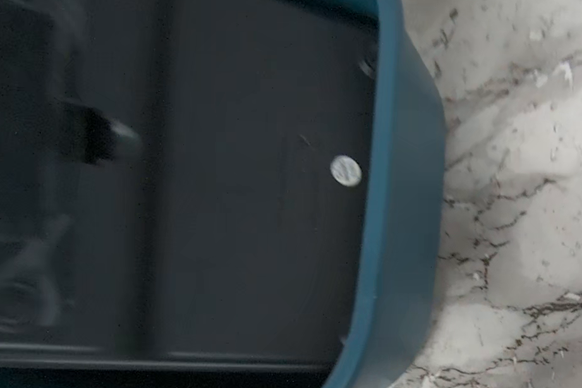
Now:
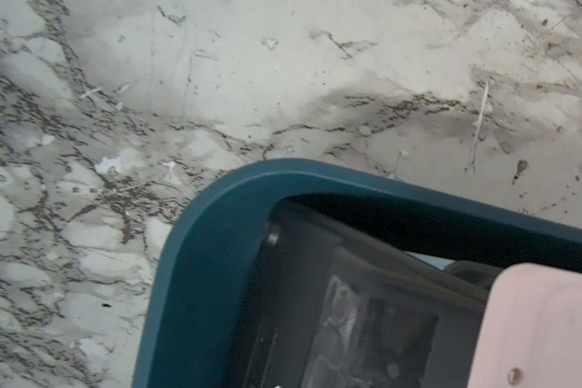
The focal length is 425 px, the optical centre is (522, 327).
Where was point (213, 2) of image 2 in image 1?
out of view
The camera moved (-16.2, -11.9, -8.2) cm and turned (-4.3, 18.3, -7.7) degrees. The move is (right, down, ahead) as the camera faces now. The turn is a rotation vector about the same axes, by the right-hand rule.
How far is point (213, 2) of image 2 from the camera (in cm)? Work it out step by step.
Match in image 1: out of view, so can't triangulate
Estimated depth ≈ 21.6 cm
